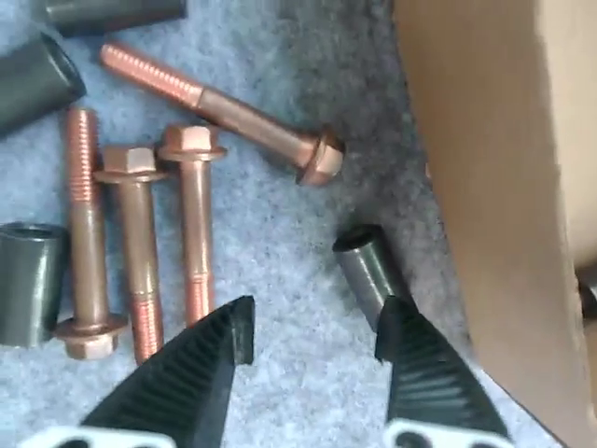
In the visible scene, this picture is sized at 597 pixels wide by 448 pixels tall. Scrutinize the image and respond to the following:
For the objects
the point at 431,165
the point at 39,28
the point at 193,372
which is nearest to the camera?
the point at 193,372

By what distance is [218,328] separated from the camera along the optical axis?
0.349ft

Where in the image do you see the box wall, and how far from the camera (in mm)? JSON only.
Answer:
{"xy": [485, 187], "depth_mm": 114}

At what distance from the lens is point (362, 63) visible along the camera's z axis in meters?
0.135

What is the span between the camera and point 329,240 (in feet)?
0.490

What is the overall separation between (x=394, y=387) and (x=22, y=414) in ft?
0.434

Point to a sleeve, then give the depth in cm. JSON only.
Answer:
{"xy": [366, 269], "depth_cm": 14.2}

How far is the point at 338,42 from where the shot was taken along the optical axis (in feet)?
0.432

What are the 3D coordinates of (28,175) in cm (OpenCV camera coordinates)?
(-8.2, -1.4, 12.4)

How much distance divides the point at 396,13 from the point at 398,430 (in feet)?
0.389

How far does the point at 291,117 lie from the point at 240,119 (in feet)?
0.061

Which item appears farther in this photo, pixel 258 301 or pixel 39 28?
pixel 258 301

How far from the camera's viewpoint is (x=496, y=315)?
0.445ft

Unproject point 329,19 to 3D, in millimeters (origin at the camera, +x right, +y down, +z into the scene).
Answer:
(7, -63, 129)

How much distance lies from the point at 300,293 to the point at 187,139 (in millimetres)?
67

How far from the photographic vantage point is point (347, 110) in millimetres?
138

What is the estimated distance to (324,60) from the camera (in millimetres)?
132

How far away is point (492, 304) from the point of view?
13.7cm

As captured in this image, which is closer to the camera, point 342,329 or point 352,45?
point 352,45
